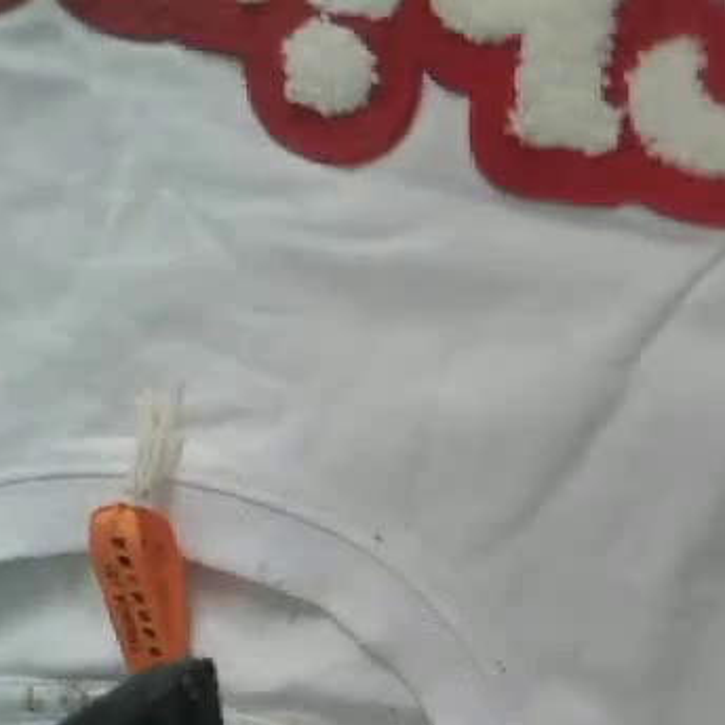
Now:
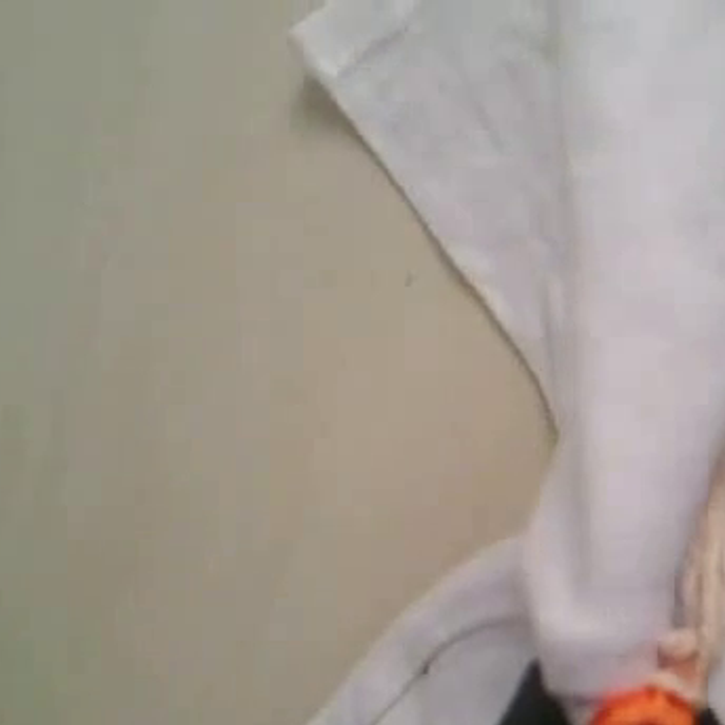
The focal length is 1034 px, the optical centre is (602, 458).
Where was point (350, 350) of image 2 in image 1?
out of view
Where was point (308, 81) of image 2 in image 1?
out of view
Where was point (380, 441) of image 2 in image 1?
out of view
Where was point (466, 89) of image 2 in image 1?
out of view
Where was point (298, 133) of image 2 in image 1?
out of view
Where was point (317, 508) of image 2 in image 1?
out of view
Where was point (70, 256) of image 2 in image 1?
out of view
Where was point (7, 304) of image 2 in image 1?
out of view
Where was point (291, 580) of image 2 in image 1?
out of view
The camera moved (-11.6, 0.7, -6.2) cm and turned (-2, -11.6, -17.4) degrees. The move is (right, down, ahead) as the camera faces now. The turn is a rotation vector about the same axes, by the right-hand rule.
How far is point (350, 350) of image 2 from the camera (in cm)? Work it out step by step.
Match in image 1: out of view, so can't triangulate
Depth by eye ≈ 37.4 cm
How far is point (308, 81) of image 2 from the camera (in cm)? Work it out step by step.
Match in image 1: out of view, so can't triangulate
Depth by eye ≈ 36.5 cm
